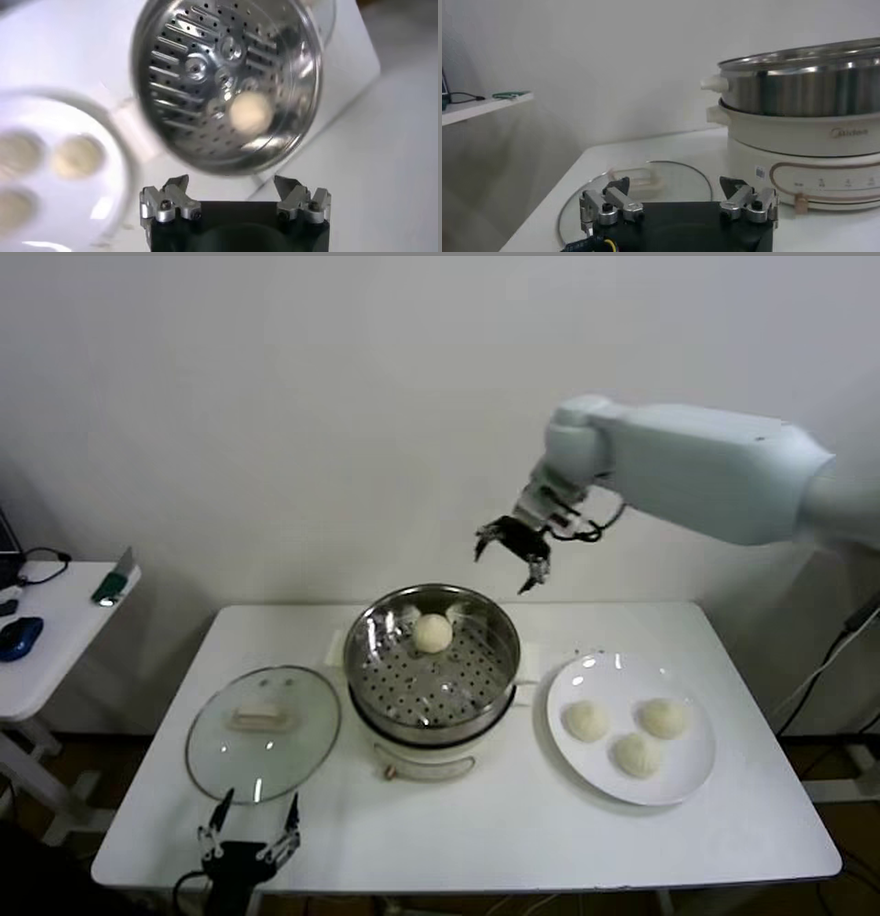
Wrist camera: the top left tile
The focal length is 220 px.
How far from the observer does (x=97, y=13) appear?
44.7 cm

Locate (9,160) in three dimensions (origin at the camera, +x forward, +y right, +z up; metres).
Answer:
(0.403, -0.384, -0.062)

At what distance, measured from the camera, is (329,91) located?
65.8cm

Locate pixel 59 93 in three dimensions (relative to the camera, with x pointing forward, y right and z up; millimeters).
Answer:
(429, -314, 63)

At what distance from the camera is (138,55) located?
290mm

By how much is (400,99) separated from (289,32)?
0.338 meters

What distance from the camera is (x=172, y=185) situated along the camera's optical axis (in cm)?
17.5

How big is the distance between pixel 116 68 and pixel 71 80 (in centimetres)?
8.6

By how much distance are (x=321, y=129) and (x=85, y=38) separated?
2.029 feet

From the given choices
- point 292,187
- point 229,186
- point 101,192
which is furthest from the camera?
point 229,186

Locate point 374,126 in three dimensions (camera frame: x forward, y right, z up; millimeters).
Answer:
(508, 350, 2)

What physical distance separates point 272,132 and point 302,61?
0.142 meters

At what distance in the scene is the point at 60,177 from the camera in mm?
433

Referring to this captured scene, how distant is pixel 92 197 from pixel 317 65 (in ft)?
1.629

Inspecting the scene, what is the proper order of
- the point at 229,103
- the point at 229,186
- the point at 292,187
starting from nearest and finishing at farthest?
the point at 292,187, the point at 229,103, the point at 229,186

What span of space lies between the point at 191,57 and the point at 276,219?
0.295m

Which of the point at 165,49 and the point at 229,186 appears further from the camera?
the point at 229,186

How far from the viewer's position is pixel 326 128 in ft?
2.062

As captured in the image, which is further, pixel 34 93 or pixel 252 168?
pixel 34 93

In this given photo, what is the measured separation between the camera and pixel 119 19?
460 millimetres

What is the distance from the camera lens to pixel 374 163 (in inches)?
17.25

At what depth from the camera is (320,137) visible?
1.995ft

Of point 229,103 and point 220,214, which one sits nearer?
point 220,214
